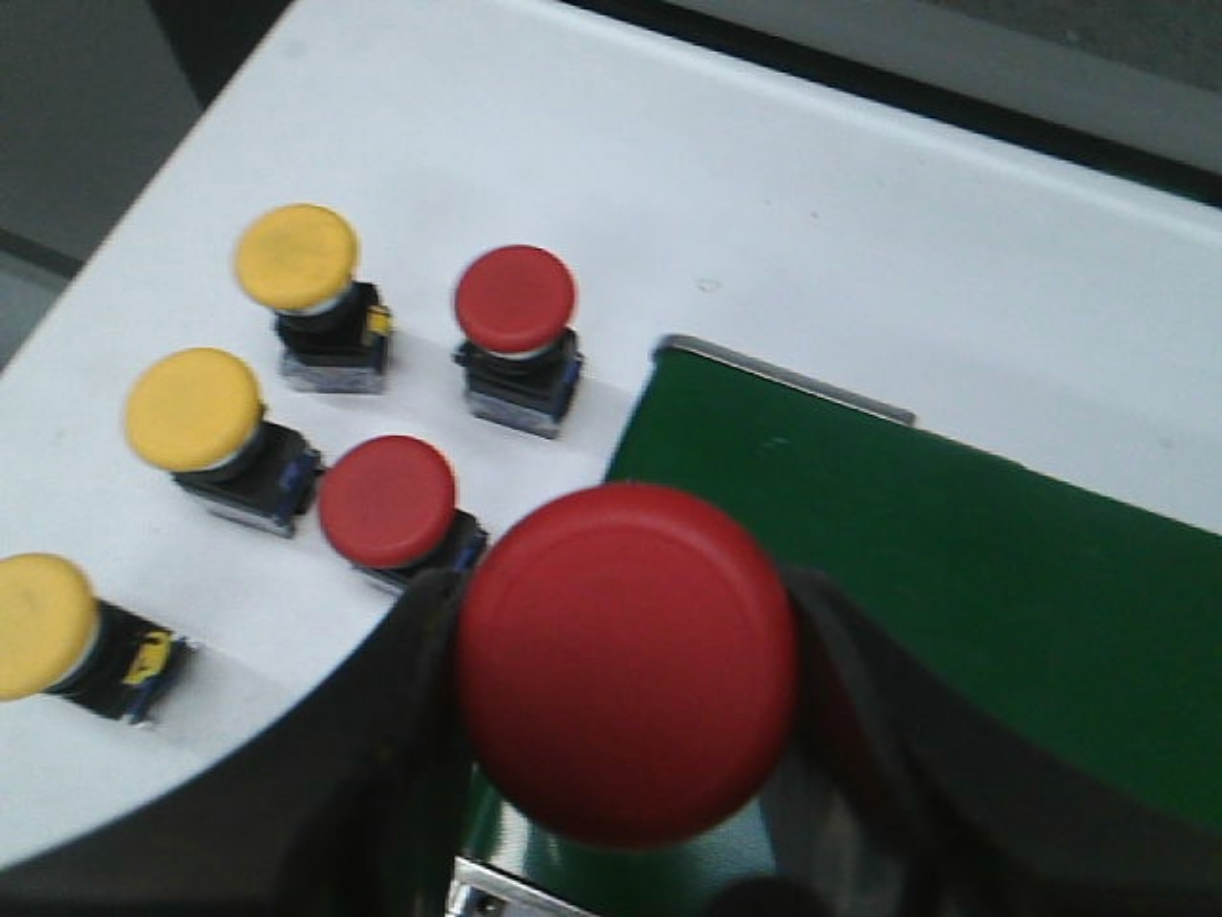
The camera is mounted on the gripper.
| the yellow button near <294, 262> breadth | 4 cm |
